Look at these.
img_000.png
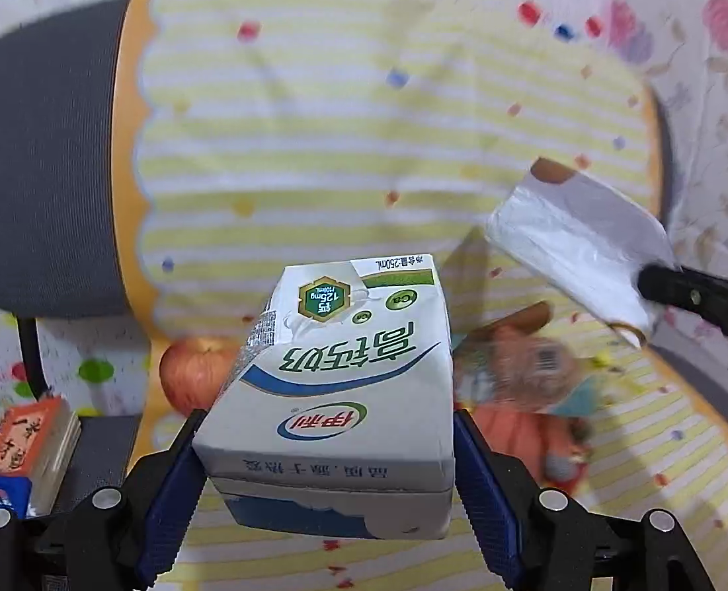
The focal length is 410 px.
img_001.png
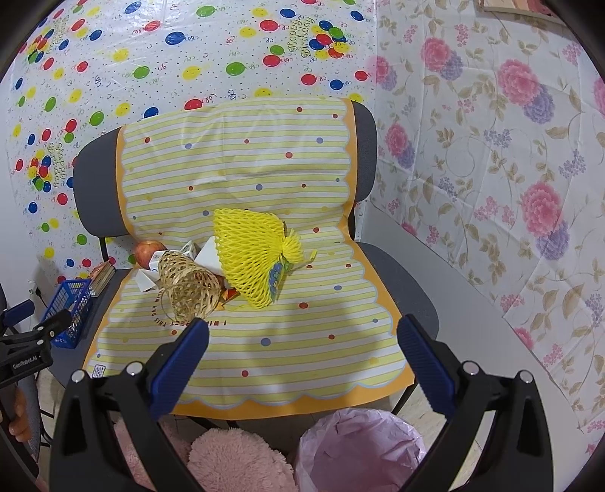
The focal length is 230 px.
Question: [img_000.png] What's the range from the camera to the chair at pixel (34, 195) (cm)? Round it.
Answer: 23 cm.

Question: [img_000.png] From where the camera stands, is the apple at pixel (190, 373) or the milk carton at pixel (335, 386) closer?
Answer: The milk carton.

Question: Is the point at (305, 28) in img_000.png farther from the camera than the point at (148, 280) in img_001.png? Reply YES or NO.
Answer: NO.

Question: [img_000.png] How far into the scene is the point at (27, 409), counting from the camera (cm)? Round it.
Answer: 25 cm.

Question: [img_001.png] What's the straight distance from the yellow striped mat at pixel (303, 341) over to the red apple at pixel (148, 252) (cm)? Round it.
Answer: 42 cm.

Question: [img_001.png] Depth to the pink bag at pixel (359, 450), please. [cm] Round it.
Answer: 39 cm.

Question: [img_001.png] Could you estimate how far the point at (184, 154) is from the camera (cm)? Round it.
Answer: 42 cm.

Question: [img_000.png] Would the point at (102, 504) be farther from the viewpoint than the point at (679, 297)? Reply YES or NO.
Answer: NO.

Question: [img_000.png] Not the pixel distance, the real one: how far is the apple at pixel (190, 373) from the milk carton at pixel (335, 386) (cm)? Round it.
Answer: 21 cm.

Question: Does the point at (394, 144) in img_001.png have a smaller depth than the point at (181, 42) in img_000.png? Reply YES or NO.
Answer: NO.

